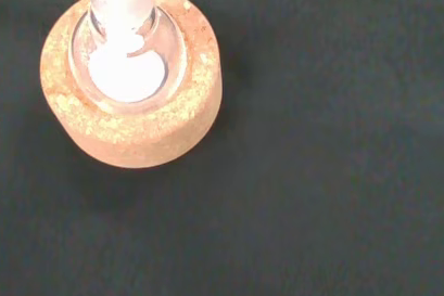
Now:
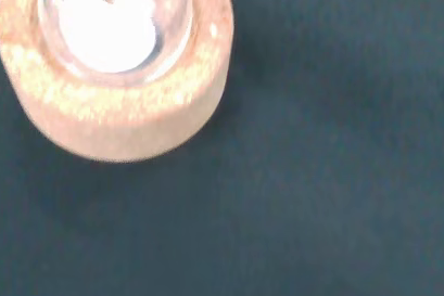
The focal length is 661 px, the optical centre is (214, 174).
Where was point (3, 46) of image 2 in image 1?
[50, 97]
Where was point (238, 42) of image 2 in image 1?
[227, 58]
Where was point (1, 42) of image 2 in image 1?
[48, 95]
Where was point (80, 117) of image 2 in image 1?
[114, 141]
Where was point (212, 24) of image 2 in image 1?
[201, 53]
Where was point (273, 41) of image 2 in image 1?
[255, 52]
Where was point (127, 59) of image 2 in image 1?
[142, 91]
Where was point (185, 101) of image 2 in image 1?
[189, 116]
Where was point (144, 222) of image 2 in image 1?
[175, 211]
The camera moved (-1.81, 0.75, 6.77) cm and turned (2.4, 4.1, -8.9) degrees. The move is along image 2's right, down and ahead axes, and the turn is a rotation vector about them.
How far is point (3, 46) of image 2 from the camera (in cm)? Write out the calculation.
Match in image 1: (50, 97)
Lens distortion: small
Without the rotation = (50, 97) rotated by (-2.4, -4.1, 8.9) degrees = (12, 95)
Parallax in y = 95 − 46 = 49 px
Pixels from centre = 95 − 174 = -79 px
Depth = (focal length × move down − pixels from centre × move ahead) / parallax = (661 × 0.75 − (-79) × 6.77) / 49 = (495.75 − (-534.83)) / 49 = 1030.58 / 49 = 21.0 cm
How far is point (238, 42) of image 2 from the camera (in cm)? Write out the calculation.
Match in image 1: (227, 58)
Lens distortion: small
Without the rotation = (227, 58) rotated by (-2.4, -4.1, 8.9) degrees = (195, 86)
Parallax in y = 86 − 42 = 44 px
Pixels from centre = 86 − 174 = -88 px
Depth = (focal length × move down − pixels from centre × move ahead) / parallax = (661 × 0.75 − (-88) × 6.77) / 44 = (495.75 − (-595.76)) / 44 = 1091.51 / 44 = 24.8 cm
